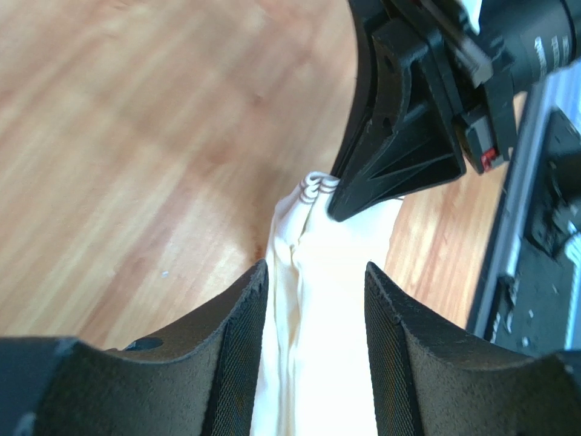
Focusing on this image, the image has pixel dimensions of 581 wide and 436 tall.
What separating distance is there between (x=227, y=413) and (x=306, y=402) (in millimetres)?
177

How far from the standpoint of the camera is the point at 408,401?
69 mm

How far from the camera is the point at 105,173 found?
0.733ft

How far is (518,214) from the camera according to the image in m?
0.408

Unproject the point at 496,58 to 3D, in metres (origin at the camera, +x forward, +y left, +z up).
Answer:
(0.138, -0.075, 0.058)

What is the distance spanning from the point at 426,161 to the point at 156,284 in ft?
0.539

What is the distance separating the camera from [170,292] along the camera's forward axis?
9.03 inches

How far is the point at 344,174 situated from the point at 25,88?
0.173m

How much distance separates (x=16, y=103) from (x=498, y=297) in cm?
40.8

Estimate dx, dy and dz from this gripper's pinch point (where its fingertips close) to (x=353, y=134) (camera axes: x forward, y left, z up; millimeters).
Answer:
(59, -24, 65)

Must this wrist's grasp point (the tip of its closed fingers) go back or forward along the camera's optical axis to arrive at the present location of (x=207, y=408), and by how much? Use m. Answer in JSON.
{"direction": "back", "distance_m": 0.084}

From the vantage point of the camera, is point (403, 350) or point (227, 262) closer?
point (403, 350)

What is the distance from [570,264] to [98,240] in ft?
1.611

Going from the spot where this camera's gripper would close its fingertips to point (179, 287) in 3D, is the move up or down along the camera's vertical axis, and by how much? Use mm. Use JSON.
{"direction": "down", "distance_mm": 20}

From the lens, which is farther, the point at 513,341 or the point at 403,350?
the point at 513,341

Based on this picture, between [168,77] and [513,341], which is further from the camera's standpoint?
[513,341]

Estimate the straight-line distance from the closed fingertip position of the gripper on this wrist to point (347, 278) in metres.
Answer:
0.117

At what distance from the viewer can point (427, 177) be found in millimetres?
221

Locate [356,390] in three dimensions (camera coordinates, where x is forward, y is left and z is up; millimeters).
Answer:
(262, -45, -117)

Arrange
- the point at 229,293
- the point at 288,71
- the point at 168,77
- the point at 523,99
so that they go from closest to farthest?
1. the point at 229,293
2. the point at 168,77
3. the point at 288,71
4. the point at 523,99

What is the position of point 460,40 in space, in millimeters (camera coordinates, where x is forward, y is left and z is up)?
(140, -63, 65)

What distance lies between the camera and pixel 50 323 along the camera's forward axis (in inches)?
7.88

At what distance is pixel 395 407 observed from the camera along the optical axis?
0.080 m

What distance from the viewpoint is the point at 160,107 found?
0.802ft

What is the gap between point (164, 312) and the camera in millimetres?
226

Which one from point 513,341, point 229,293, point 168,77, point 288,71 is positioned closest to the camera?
point 229,293

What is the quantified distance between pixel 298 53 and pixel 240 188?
0.121m
